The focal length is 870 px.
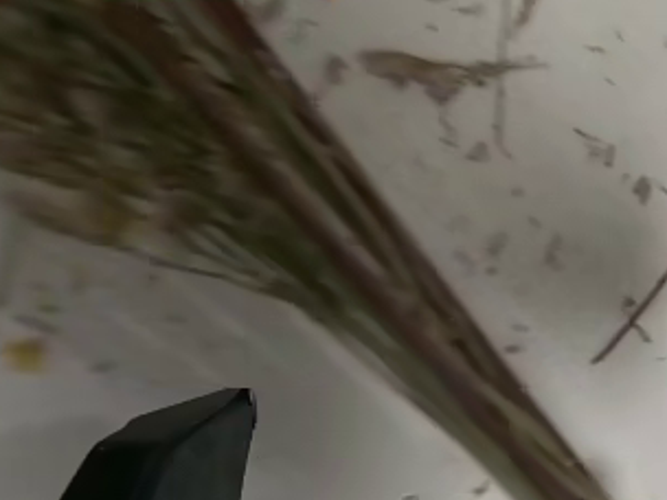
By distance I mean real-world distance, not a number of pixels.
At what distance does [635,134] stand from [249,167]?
0.203ft

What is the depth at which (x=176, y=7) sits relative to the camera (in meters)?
0.117

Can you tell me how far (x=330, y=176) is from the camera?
125mm

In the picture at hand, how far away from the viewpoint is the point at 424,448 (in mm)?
128

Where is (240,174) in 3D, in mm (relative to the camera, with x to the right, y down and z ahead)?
(-12, -10, 121)

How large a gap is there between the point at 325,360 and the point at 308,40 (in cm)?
4.6

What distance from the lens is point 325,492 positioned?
4.95 inches

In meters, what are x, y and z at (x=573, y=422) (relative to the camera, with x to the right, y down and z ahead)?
(0.038, 0.027, 0.133)

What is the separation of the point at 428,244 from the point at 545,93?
0.099 feet

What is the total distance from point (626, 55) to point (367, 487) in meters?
0.079

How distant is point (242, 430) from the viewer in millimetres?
103

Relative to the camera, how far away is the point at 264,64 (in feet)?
0.409

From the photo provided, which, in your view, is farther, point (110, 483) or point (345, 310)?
point (345, 310)

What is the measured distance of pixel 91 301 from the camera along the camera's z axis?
0.122 m

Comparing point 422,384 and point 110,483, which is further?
point 422,384

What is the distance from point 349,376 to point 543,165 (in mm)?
44

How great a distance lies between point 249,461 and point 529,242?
5.4 centimetres

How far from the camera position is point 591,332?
0.134 meters

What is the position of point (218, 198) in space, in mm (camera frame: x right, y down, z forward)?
(-15, -7, 122)

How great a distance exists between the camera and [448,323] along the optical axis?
128 millimetres

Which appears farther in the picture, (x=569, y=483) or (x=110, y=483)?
(x=569, y=483)
